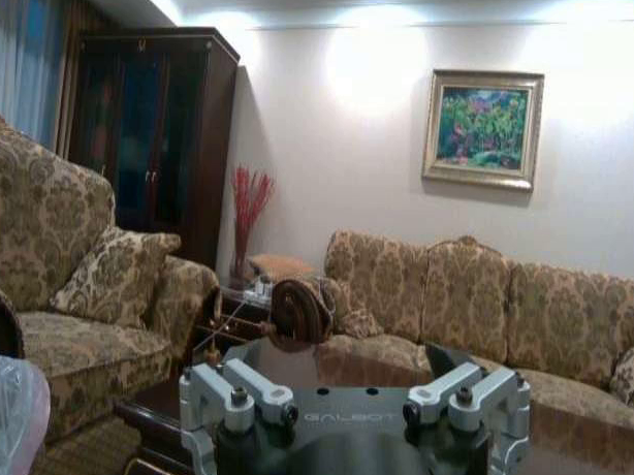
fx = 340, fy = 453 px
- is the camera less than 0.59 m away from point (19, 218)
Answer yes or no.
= no
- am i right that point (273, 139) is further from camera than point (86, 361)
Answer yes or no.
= yes
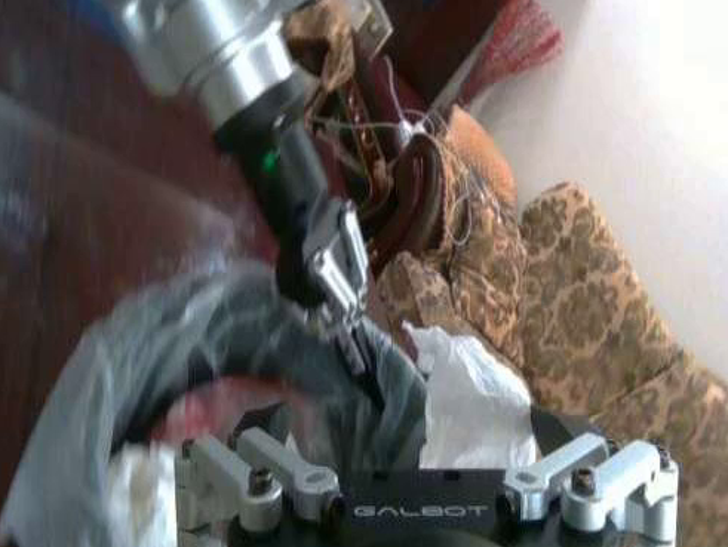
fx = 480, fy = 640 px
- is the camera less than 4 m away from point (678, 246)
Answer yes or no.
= yes
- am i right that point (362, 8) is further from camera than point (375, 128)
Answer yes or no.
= yes
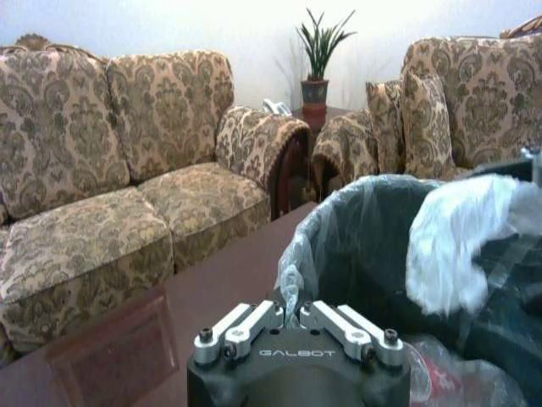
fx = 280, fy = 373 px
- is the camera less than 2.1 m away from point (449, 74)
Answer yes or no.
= yes
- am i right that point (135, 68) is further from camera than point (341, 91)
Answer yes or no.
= no
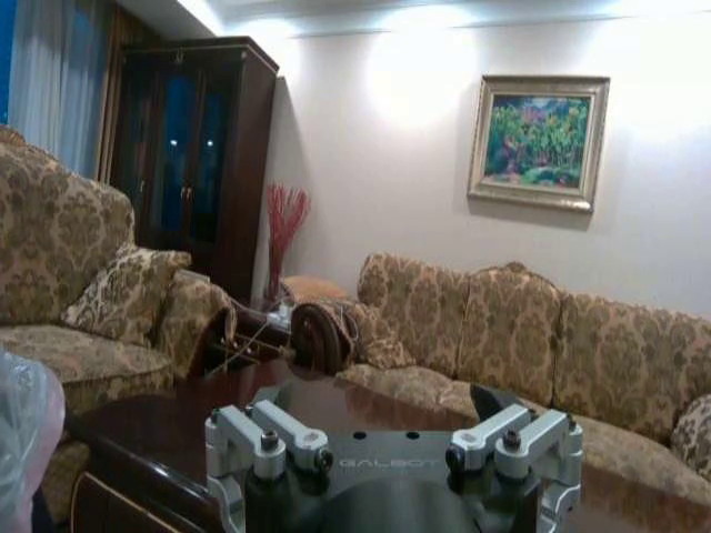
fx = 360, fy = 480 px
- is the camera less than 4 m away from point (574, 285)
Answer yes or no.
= yes
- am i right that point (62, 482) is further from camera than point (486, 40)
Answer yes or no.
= no
